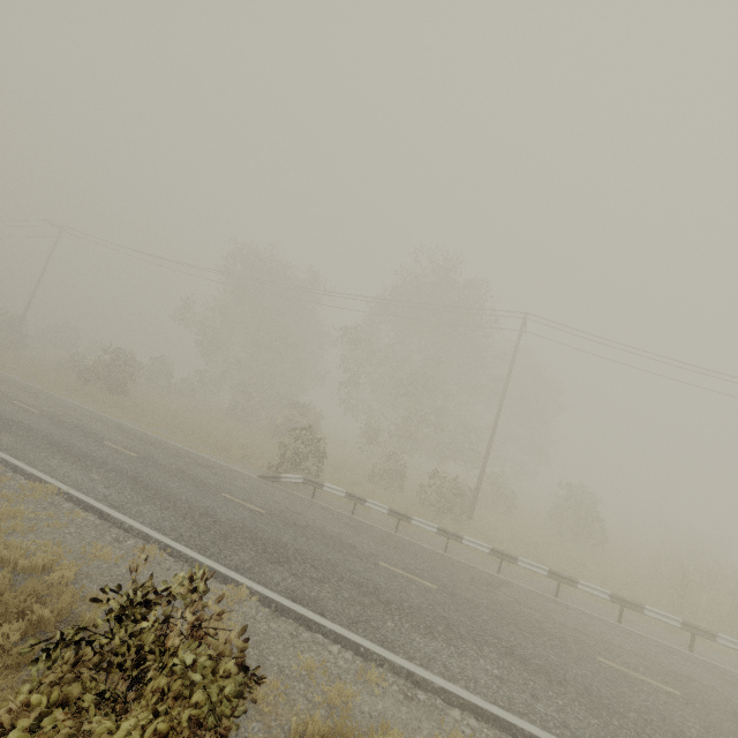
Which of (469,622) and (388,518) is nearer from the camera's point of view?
(469,622)

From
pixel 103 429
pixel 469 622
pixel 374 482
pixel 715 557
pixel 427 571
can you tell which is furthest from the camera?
pixel 715 557

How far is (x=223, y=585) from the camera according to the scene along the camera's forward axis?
802 cm

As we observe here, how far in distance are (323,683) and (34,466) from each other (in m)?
10.4

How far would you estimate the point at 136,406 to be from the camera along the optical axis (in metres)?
24.1

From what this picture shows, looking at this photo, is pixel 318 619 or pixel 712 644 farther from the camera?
pixel 712 644

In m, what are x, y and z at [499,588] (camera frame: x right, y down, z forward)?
(4.21, 7.06, 11.87)

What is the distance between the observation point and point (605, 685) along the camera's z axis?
26.6 ft

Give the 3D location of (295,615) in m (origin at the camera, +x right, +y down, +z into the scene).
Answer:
(-1.51, 5.07, 7.61)

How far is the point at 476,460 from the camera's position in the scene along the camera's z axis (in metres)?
27.2

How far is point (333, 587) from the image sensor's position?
889 cm

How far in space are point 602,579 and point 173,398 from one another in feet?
106

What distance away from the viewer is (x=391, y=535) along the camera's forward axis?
45.9 feet

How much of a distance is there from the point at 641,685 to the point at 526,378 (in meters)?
32.2

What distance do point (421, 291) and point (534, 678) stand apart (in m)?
24.6

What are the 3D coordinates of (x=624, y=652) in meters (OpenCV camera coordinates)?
(6.91, 7.65, 9.98)

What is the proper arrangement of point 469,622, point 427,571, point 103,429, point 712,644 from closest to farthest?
point 469,622 < point 427,571 < point 712,644 < point 103,429

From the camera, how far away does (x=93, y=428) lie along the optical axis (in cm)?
1600

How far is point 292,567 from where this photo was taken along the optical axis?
363 inches

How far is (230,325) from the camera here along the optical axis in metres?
32.9

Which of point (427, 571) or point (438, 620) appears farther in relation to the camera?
point (427, 571)

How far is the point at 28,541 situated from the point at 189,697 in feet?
22.9
